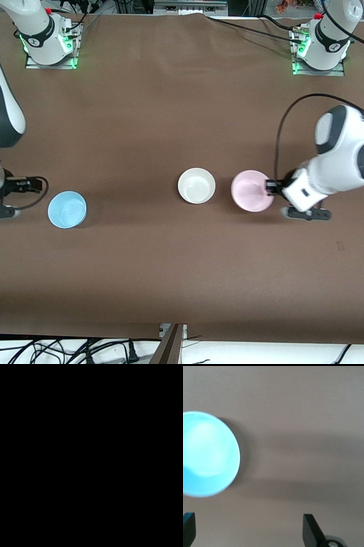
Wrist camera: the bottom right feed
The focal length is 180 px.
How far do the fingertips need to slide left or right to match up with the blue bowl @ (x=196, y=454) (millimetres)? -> 94 mm left
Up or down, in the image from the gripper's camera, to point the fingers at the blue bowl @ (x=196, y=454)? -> up
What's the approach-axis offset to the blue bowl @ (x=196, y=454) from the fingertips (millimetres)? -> 136 mm
